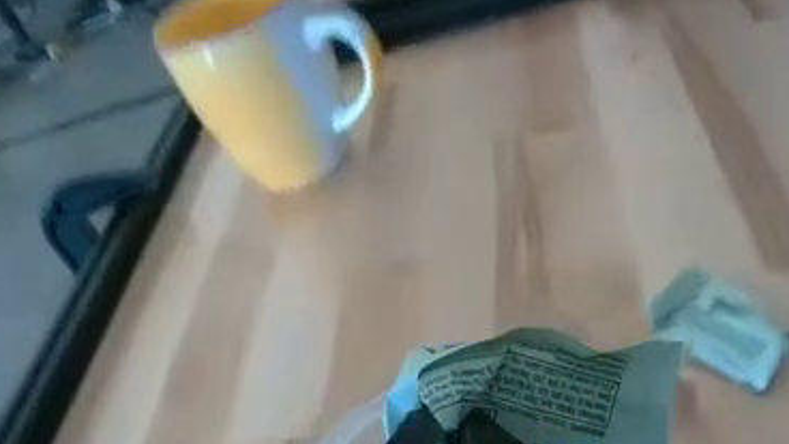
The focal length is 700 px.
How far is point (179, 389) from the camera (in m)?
0.33
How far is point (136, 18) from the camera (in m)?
3.88
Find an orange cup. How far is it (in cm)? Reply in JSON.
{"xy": [264, 69], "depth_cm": 34.7}
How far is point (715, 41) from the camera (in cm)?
36.9
